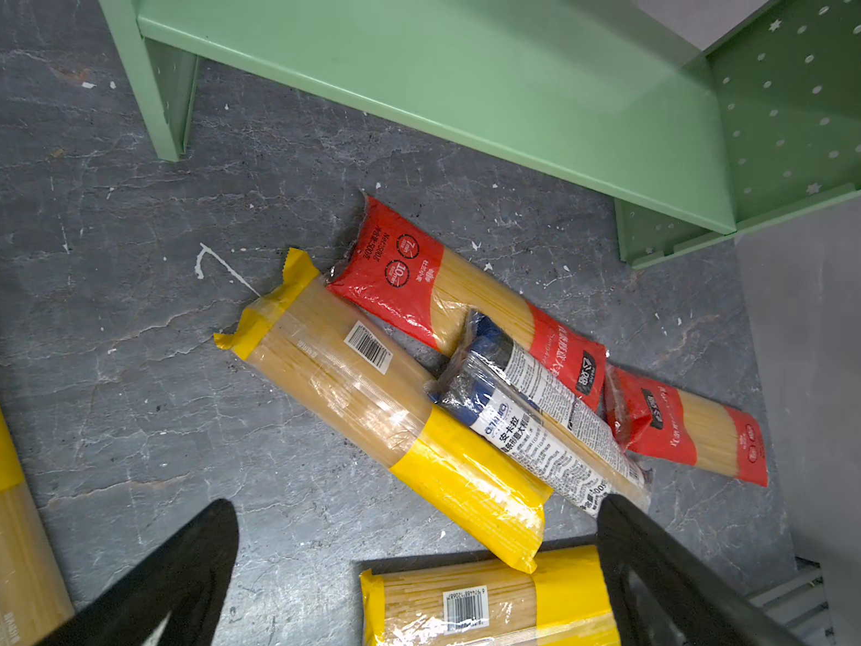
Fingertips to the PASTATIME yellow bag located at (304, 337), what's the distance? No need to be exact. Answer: Roughly 188 mm.
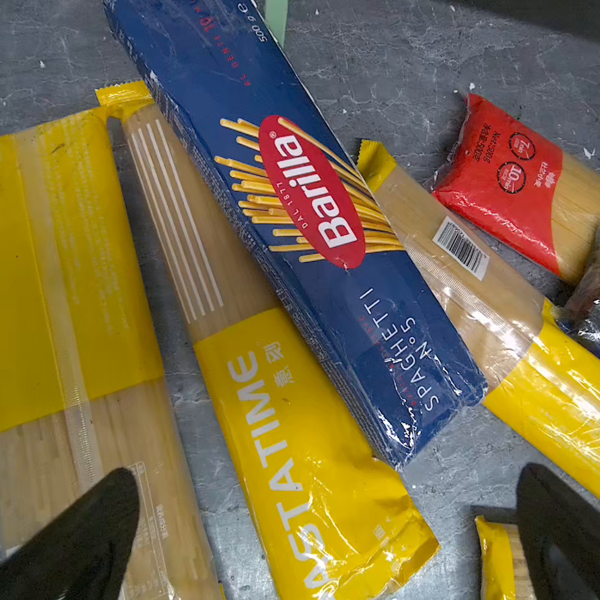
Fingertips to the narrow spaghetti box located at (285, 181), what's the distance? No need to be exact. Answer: Roughly 139 mm.
